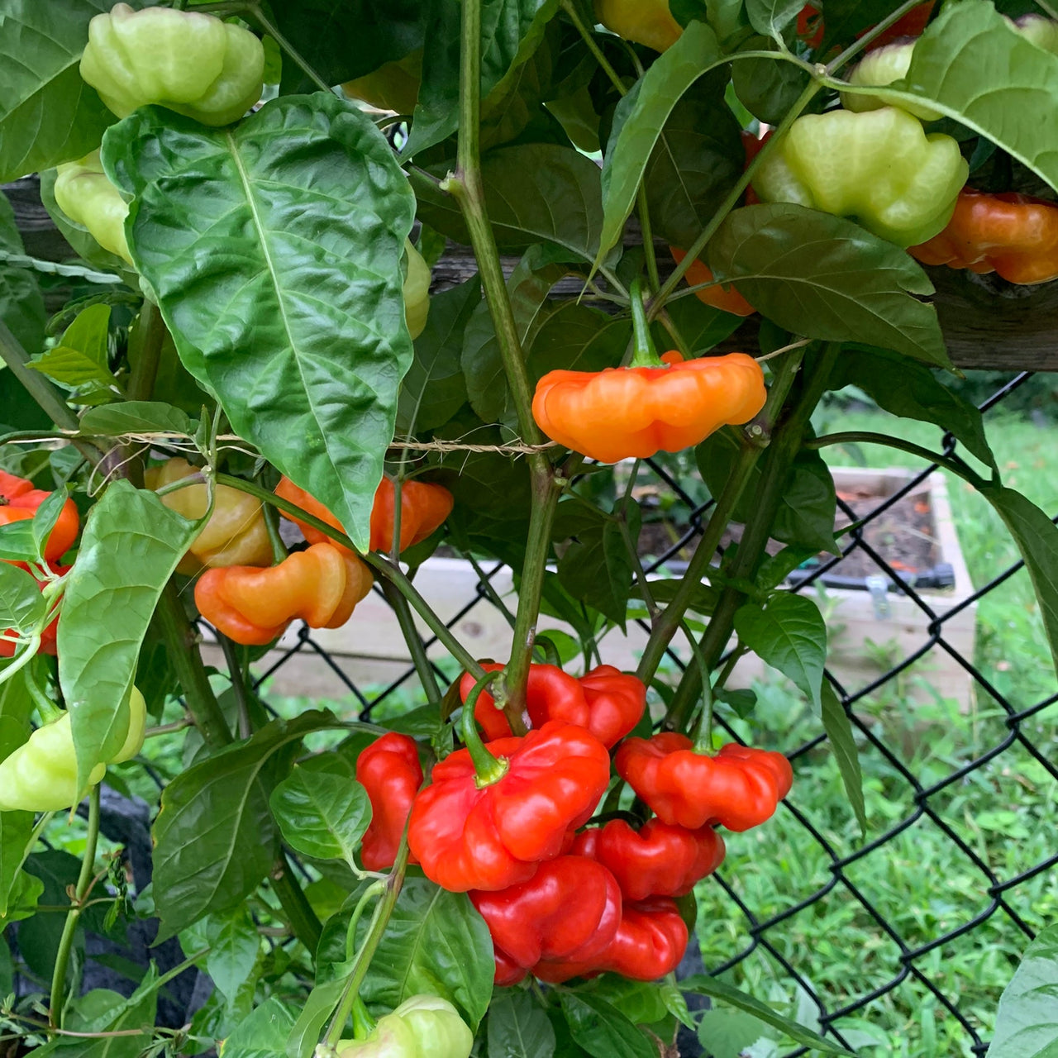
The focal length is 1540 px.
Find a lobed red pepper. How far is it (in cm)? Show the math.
Location: (508, 807)
Edges: (421, 862), (603, 746)
Size in pixels = sqrt((603 - 421)^2 + (862 - 746)^2) = 216 px
Physical size: about 5.6 cm
Depth = focal length * physical size / size in pixels = 1540 * 5.6 / 216 = 39.9 cm
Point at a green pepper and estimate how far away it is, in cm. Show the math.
Location: (868, 173)
Edges: (768, 155), (960, 188)
Size in pixels = sqrt((960 - 768)^2 + (188 - 155)^2) = 195 px
Physical size: about 5.0 cm
Depth = focal length * physical size / size in pixels = 1540 * 5.0 / 195 = 39.5 cm
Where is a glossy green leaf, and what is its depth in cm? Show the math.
Location: (280, 278)
Edges: (226, 131), (366, 544)
Size in pixels = sqrt((366 - 226)^2 + (544 - 131)^2) = 436 px
Physical size: about 10.3 cm
Depth = focal length * physical size / size in pixels = 1540 * 10.3 / 436 = 36.4 cm
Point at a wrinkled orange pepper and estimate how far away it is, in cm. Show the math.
Location: (283, 595)
Edges: (199, 609), (370, 578)
Size in pixels = sqrt((370 - 199)^2 + (609 - 578)^2) = 174 px
Physical size: about 5.2 cm
Depth = focal length * physical size / size in pixels = 1540 * 5.2 / 174 = 46.0 cm
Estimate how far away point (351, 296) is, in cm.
36.7
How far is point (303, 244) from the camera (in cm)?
37.2
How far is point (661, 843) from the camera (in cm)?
45.1
